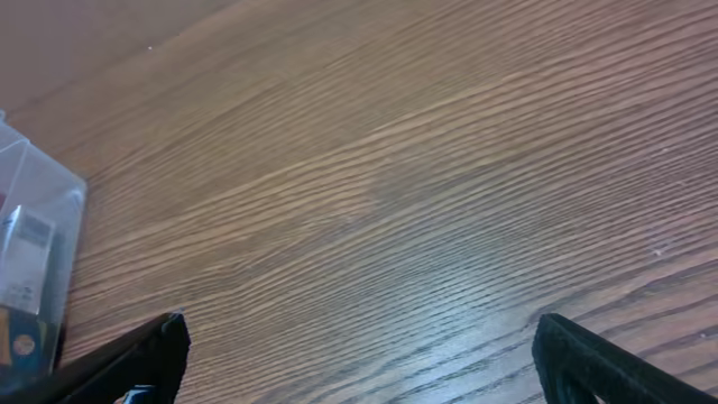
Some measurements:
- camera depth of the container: 29.3 centimeters.
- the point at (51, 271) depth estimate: 30.1 centimeters.
